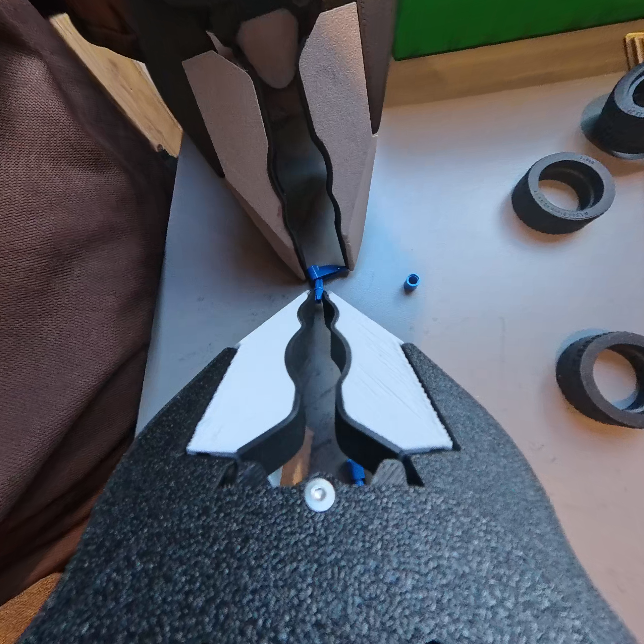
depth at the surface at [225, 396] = 7.7 centimetres
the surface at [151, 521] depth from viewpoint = 5.1 centimetres
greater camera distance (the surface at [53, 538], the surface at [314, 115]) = the surface at [53, 538]
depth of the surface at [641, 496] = 12.0 centimetres
